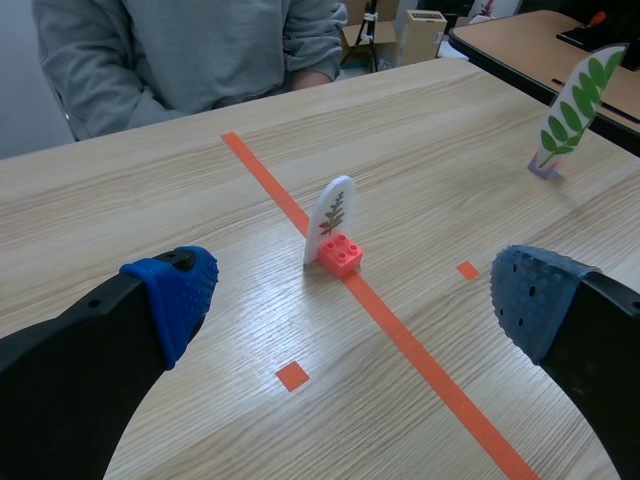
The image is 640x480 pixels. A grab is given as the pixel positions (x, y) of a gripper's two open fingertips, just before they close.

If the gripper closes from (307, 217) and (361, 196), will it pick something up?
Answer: Yes

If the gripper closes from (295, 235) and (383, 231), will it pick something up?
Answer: No

